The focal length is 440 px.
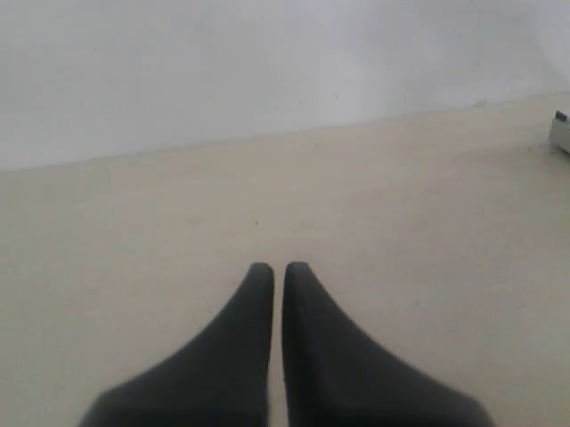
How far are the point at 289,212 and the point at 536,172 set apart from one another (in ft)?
0.921

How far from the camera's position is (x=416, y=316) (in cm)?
33.9

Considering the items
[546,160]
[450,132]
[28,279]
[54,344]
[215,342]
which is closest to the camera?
[215,342]

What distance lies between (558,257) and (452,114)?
1.088ft

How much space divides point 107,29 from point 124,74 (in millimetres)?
57

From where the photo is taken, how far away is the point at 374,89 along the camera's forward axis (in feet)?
2.068

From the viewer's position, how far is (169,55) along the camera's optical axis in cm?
57.5

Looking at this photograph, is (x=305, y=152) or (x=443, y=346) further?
(x=305, y=152)

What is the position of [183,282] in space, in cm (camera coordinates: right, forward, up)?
(-9.1, 40.5, -8.2)

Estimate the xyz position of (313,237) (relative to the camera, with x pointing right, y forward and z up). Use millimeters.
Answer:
(31, 440, -44)

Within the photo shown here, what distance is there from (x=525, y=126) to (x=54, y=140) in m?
0.650

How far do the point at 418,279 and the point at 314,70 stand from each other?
1.130ft

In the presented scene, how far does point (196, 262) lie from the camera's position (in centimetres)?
42.7

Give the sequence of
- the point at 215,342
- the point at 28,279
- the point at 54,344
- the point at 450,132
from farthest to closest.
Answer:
the point at 450,132 → the point at 28,279 → the point at 54,344 → the point at 215,342

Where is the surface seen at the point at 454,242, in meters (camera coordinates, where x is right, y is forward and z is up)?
(0.159, 0.409, -0.045)

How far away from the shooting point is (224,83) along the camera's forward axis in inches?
23.72

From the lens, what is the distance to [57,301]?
1.323 feet

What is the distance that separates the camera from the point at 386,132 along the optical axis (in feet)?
2.070

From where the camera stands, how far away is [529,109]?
2.094ft

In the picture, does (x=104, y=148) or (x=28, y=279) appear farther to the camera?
(x=104, y=148)

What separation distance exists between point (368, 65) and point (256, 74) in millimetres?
155

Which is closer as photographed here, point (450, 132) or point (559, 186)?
point (559, 186)

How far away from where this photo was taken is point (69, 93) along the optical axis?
23.29 inches
